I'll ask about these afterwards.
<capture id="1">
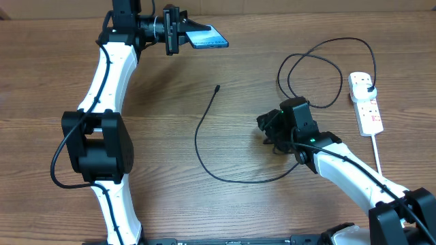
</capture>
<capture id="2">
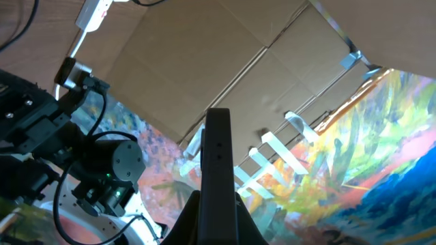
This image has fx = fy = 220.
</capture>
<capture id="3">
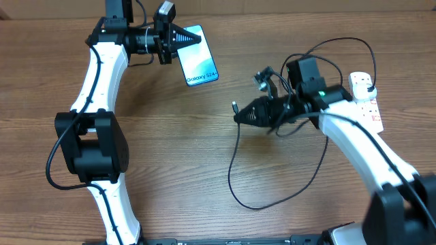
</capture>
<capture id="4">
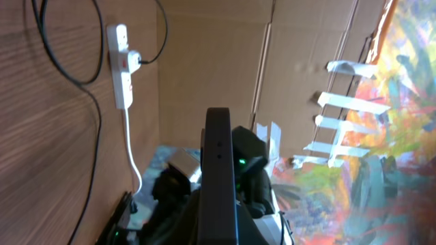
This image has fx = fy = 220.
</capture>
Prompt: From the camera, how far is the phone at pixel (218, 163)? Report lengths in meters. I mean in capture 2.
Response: 0.08 meters

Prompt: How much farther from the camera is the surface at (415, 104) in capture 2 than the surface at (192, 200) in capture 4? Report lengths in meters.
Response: 0.85 meters

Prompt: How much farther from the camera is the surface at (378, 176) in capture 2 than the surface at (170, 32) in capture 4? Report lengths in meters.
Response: 0.22 meters

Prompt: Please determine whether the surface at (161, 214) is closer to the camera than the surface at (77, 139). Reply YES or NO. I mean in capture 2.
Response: NO

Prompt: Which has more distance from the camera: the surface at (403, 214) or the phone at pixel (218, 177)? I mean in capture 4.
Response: The surface at (403, 214)

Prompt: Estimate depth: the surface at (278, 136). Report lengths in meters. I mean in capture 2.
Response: 1.04 meters

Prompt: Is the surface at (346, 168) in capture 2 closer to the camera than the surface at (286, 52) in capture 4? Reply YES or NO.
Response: NO

